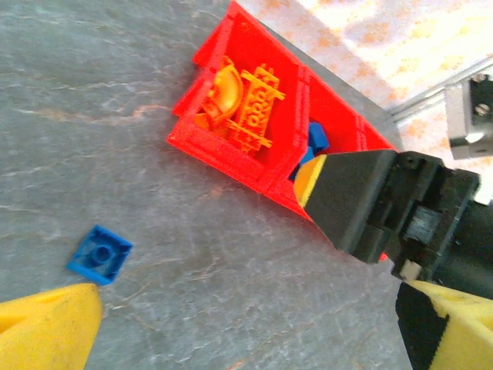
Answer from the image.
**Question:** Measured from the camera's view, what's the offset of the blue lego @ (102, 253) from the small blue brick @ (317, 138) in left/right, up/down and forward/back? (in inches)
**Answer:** 8.4 inches left, 4.7 inches down, 8.5 inches back

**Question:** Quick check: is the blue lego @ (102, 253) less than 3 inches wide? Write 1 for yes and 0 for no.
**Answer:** 1

